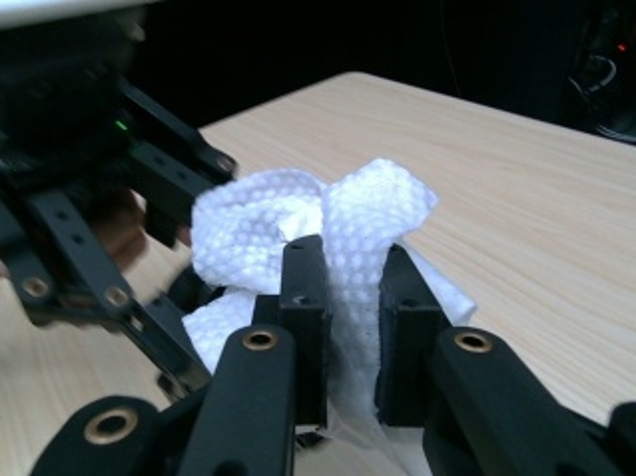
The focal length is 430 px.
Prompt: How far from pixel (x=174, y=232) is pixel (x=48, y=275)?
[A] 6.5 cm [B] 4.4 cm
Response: A

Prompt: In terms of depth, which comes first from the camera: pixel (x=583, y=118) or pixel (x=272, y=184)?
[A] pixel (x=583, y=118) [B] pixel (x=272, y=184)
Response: B

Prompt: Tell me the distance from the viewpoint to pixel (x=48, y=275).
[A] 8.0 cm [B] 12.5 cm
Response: B

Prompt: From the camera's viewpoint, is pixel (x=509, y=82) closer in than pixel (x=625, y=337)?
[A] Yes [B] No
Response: B

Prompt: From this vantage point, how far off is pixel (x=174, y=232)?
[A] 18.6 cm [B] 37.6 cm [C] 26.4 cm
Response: A

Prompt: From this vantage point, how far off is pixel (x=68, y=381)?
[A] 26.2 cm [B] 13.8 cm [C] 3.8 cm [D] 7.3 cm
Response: A

